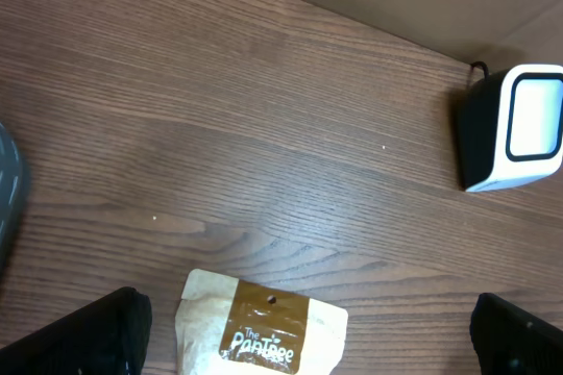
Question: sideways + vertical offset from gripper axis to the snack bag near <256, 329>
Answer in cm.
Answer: Shift 4.3 centimetres left and 16.1 centimetres down.

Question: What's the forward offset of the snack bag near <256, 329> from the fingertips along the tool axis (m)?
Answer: Looks like 0.133 metres.

